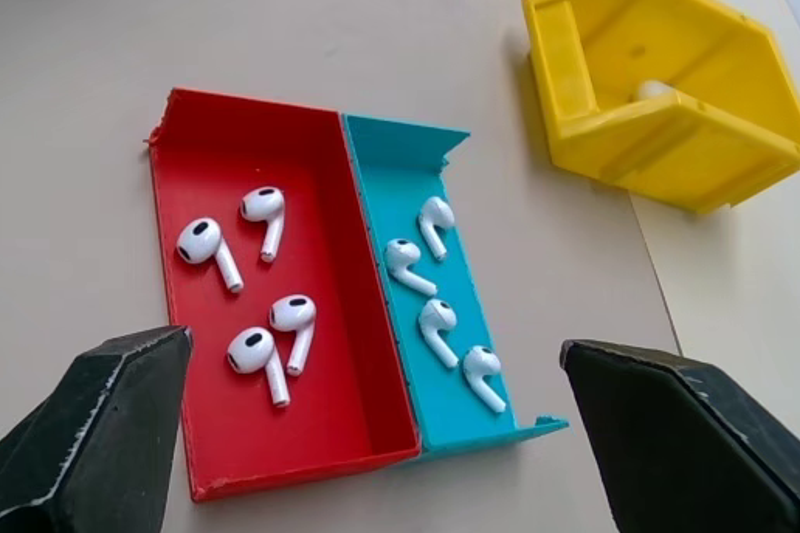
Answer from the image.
How wide is the red tray where the fingers would close on it? Write numbers in words. Answer: Eight centimetres
